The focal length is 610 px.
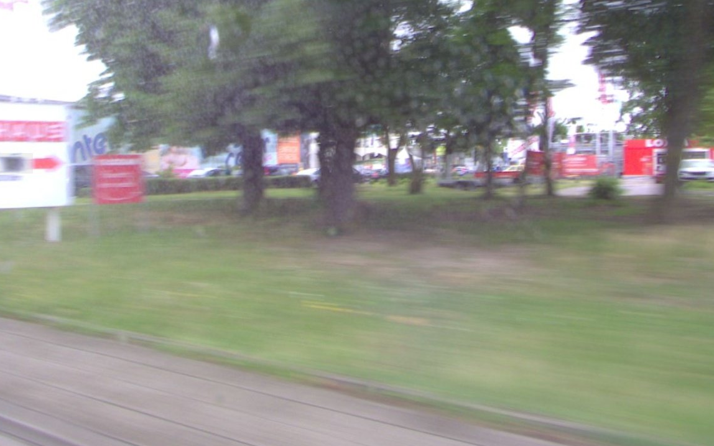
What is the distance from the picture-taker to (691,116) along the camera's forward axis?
43.0 feet

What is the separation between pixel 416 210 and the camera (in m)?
19.1

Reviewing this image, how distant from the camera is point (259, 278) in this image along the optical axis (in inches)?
298

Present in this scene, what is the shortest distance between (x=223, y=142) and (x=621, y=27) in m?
8.55

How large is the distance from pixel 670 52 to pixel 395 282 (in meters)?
8.08

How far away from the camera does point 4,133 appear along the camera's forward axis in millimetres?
11367

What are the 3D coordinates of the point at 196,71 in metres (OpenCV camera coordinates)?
(-2.87, -2.61, 10.60)

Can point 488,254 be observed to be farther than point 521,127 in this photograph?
No

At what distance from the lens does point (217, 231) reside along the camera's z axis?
13.5 metres

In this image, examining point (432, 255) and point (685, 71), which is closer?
point (432, 255)

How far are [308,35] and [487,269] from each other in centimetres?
396

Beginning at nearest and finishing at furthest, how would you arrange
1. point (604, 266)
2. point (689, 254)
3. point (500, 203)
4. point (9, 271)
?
point (9, 271) < point (604, 266) < point (689, 254) < point (500, 203)

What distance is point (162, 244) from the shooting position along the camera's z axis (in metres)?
11.3

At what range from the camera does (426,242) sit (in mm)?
12005

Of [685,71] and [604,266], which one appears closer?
[604,266]

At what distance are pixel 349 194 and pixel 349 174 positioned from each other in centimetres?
40

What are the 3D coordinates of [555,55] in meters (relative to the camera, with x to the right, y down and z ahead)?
(8.19, -6.68, 25.56)

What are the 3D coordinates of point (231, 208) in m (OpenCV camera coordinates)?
(-3.96, -0.45, 18.96)

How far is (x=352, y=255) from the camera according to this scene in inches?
392

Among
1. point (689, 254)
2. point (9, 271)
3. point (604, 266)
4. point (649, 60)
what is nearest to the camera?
point (9, 271)

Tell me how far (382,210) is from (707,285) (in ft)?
41.7

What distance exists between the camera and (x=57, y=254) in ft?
31.4

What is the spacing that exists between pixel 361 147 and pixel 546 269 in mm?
5254
